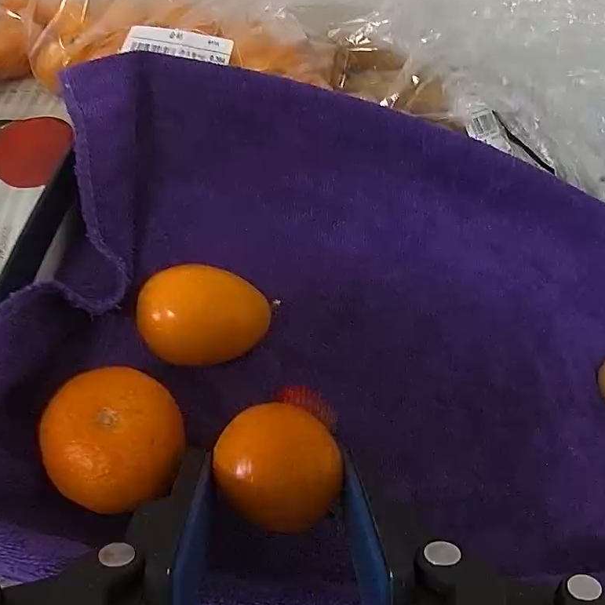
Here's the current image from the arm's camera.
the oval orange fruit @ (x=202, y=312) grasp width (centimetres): 3.0
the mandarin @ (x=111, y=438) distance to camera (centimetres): 11.1
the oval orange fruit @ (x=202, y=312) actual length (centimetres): 4.2
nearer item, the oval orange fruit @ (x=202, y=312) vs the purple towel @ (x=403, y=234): oval orange fruit
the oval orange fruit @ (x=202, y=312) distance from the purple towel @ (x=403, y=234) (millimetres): 116
